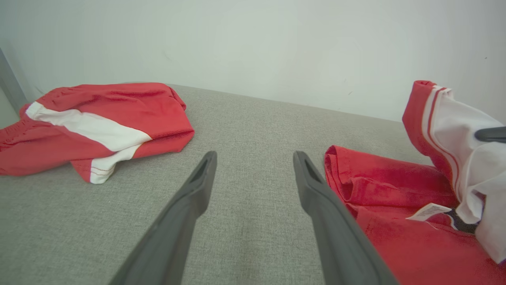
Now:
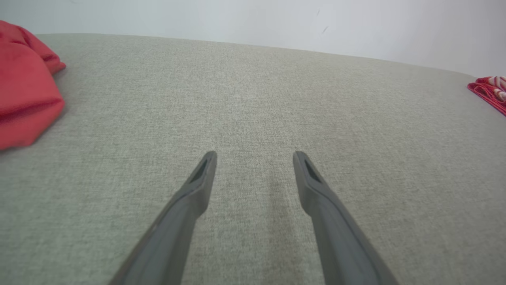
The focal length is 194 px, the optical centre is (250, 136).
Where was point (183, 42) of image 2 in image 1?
[248, 100]
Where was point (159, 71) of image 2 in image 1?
[238, 119]
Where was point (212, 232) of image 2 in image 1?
[274, 206]
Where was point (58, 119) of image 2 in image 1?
[190, 141]
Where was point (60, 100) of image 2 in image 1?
[193, 131]
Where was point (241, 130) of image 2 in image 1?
[288, 160]
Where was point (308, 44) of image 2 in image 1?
[336, 103]
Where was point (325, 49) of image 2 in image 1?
[351, 108]
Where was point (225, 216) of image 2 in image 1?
[280, 201]
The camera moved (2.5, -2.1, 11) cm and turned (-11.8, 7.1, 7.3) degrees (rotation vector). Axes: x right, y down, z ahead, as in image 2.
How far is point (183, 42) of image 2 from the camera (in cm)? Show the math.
Same point in image 1: (248, 100)
Lens distortion: small
With the camera's turn undone = (248, 100) rotated by (11.8, -7.1, -7.3) degrees = (215, 58)
Disparity in x = 215 - 183 = 32 px
Pixels from centre = 215 - 250 = -35 px
Depth = (focal length * move right - pixels from centre * move ahead) / disparity = (194 * 2.5 - (-35) * 11) / 32 = (485 - (-385)) / 32 = 870 / 32 = 27.2 cm
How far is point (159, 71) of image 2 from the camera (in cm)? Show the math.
Same point in image 1: (238, 119)
Lens distortion: small
With the camera's turn undone = (238, 119) rotated by (11.8, -7.1, -7.3) degrees = (208, 80)
Disparity in x = 208 - 159 = 49 px
Pixels from centre = 208 - 250 = -42 px
Depth = (focal length * move right - pixels from centre * move ahead) / disparity = (194 * 2.5 - (-42) * 11) / 49 = (485 - (-462)) / 49 = 947 / 49 = 19.3 cm
